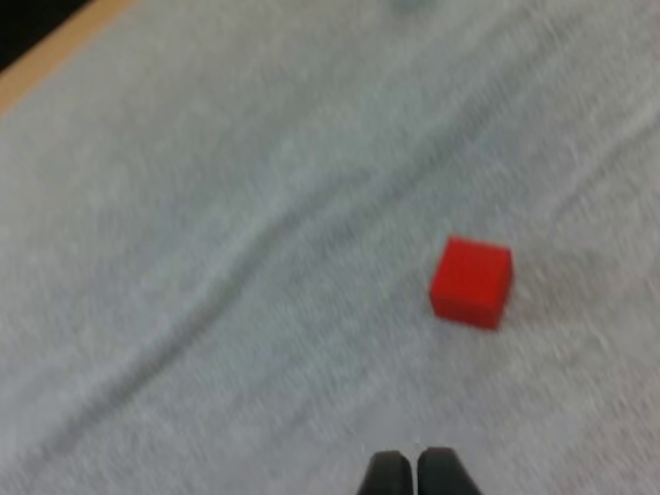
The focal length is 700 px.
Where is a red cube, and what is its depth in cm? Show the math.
Location: (471, 282)
Opposite edges: (461, 322), (481, 241)
Size in the image = sqrt((481 - 461)**2 + (322 - 241)**2) = 83 px
Physical size ~ 5.1 cm
Distance from the camera = focal length * physical size / size in the image = 700 * 5.1 / 83 = 43.0 cm
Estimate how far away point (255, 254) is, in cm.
48.3
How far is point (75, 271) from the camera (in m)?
0.506
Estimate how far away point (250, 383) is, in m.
0.442
